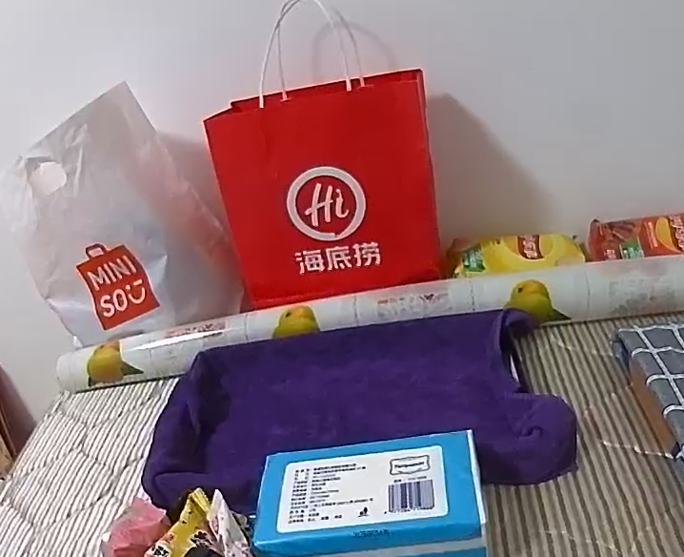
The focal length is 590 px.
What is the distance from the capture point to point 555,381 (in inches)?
20.93

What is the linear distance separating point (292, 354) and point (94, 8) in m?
0.534

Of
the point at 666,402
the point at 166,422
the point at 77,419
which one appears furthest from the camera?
the point at 77,419

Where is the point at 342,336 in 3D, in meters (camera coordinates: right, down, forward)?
(0.000, 0.060, 0.621)

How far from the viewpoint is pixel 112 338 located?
68.8cm

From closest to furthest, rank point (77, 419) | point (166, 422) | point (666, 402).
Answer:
point (666, 402) → point (166, 422) → point (77, 419)

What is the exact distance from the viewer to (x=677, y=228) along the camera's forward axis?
64.9 cm

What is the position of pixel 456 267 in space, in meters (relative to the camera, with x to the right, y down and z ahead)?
(0.132, -0.013, 0.676)

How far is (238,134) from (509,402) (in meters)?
0.384

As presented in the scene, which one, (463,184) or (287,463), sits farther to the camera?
(463,184)

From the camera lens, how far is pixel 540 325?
0.604 meters

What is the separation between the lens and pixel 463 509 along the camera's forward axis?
34.4 centimetres

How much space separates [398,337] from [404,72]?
1.005ft

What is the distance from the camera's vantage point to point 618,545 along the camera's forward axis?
345mm

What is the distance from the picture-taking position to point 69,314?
0.696 meters

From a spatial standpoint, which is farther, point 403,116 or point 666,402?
point 403,116

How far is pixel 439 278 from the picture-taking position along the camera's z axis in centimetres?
66.1

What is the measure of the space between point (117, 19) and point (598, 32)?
60.4cm

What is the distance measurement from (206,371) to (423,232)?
27.5cm

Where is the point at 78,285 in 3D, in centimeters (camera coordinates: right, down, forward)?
(-32.8, -0.4, 67.9)

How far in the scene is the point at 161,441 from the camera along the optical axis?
0.506 meters

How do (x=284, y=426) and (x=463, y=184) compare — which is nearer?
(x=284, y=426)

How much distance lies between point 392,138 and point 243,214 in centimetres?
18.2
